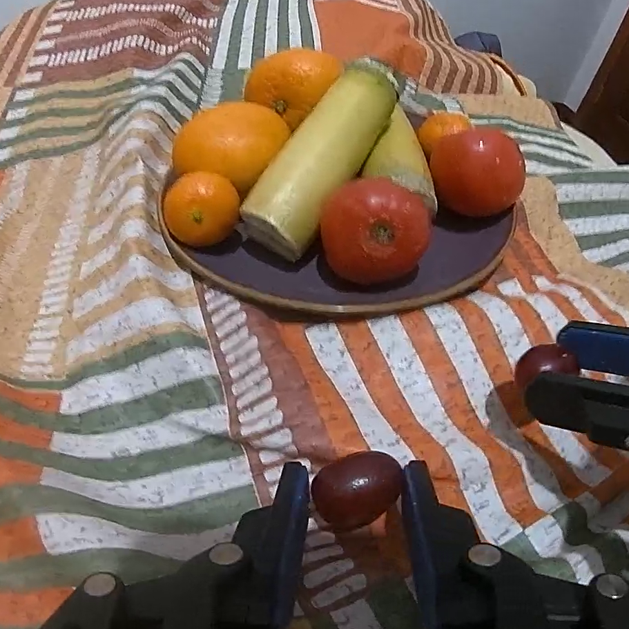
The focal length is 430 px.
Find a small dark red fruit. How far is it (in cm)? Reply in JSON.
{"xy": [355, 489], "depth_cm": 11.6}
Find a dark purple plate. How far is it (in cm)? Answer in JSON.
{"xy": [282, 281], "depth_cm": 17.3}
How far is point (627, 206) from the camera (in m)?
0.27
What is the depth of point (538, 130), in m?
0.32
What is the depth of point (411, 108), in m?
0.29
